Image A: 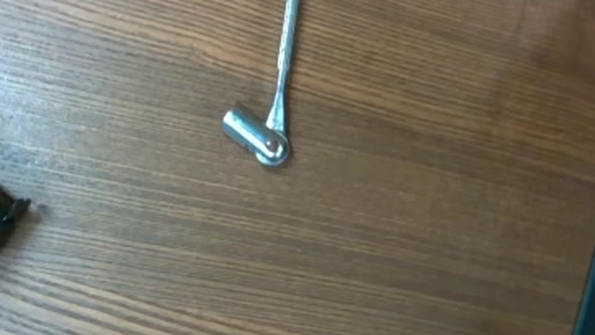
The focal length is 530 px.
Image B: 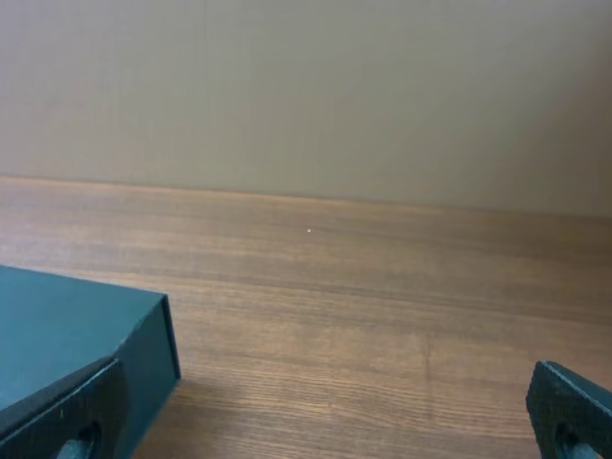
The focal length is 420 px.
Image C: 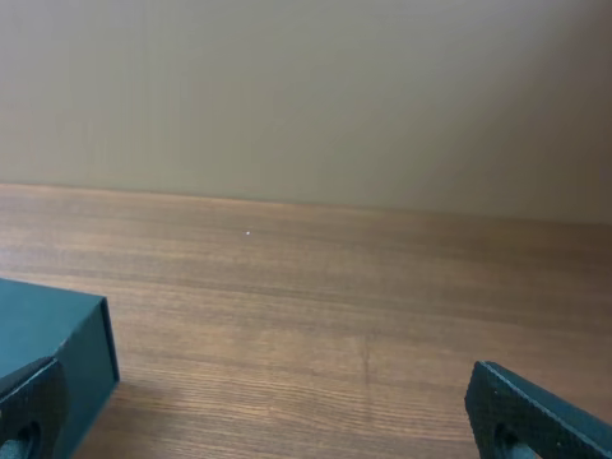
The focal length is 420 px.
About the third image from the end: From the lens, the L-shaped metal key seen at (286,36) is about 27.2 cm away.
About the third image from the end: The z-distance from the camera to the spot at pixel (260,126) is 25.7 cm.
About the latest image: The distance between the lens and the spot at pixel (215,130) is 58.3 cm.
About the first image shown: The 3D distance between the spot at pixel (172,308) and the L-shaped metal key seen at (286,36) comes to 14.7 cm.
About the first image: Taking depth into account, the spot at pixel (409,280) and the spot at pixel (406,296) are 0.9 cm apart.
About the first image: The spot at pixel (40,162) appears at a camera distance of 24.9 cm.
